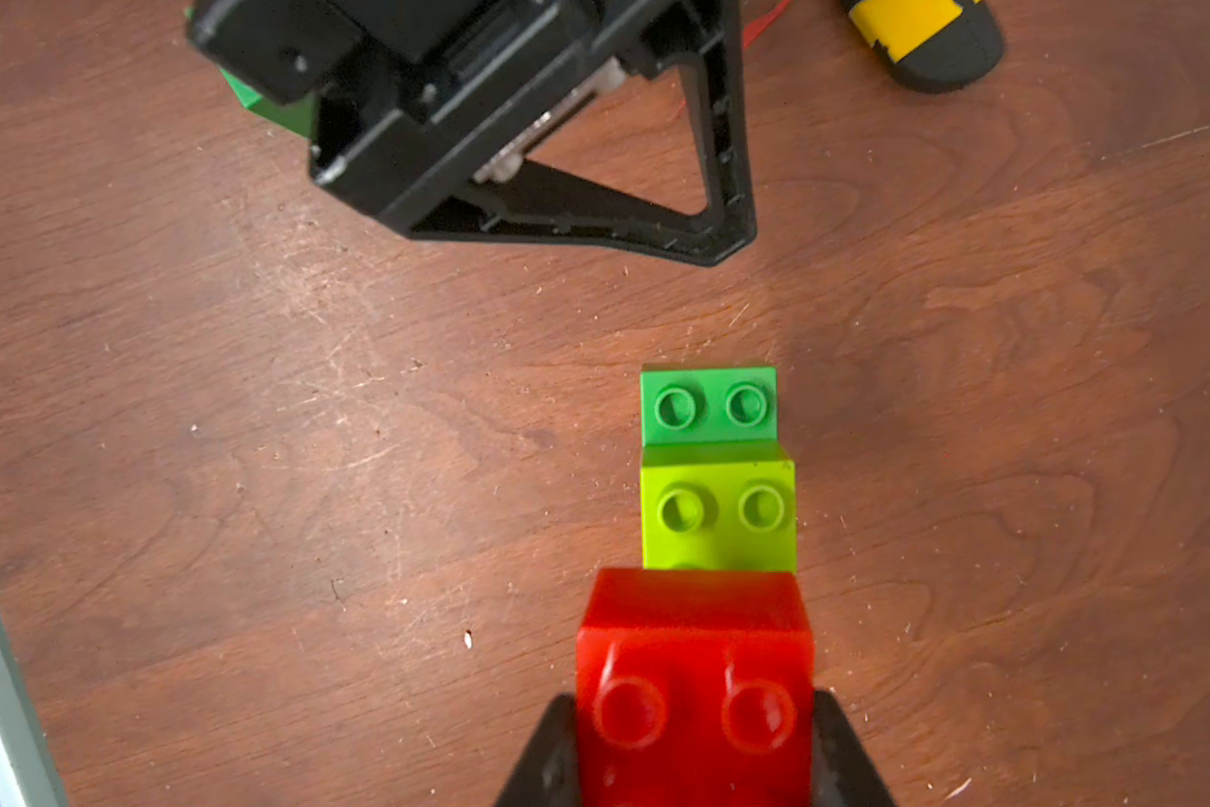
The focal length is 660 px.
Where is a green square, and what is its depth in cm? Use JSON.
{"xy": [699, 403], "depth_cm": 14.7}
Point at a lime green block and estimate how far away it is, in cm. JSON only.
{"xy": [719, 493], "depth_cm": 13.1}
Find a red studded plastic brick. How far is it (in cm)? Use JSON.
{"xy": [692, 645], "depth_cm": 8.4}
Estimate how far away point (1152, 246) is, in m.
0.25
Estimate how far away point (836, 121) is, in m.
0.24
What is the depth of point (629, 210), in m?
0.14
